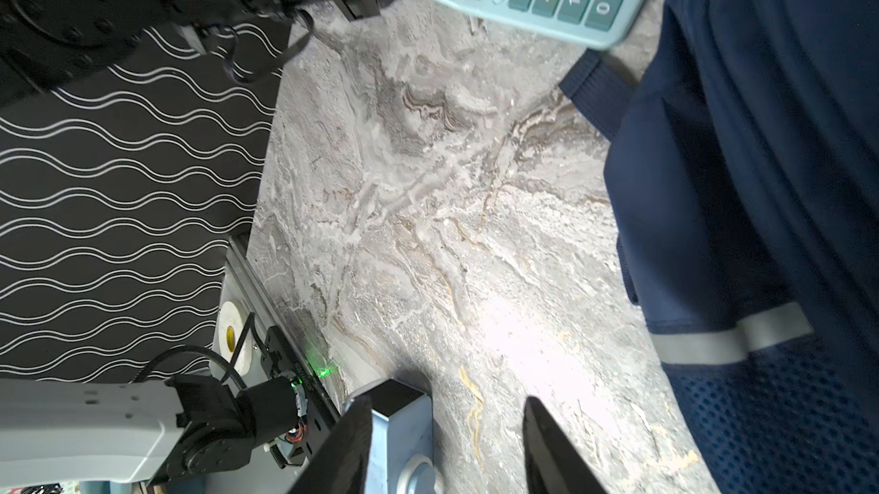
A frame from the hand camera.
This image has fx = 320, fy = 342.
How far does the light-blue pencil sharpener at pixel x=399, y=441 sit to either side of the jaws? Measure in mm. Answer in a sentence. The arm's lateral step to align the jaws with the light-blue pencil sharpener at pixel x=399, y=441 is 40 millimeters to the left.
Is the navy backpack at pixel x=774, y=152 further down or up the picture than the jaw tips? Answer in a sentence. In the picture, the navy backpack at pixel x=774, y=152 appears further up.
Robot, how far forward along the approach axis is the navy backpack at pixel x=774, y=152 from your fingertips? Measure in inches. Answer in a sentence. Along the tool axis, the navy backpack at pixel x=774, y=152 sits beyond the tool tip by 1.8 inches.
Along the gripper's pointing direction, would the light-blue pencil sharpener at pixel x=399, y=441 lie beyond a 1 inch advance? Yes
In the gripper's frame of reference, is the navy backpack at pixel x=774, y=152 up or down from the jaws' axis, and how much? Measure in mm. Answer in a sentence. The gripper's vertical error to the navy backpack at pixel x=774, y=152, expressed in its own frame, is 63 millimeters up.
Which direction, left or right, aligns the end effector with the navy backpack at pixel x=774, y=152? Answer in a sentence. With respect to the fingers, the navy backpack at pixel x=774, y=152 is located on the right.
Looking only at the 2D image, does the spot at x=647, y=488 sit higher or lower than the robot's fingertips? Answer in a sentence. The spot at x=647, y=488 is lower in the 2D image.
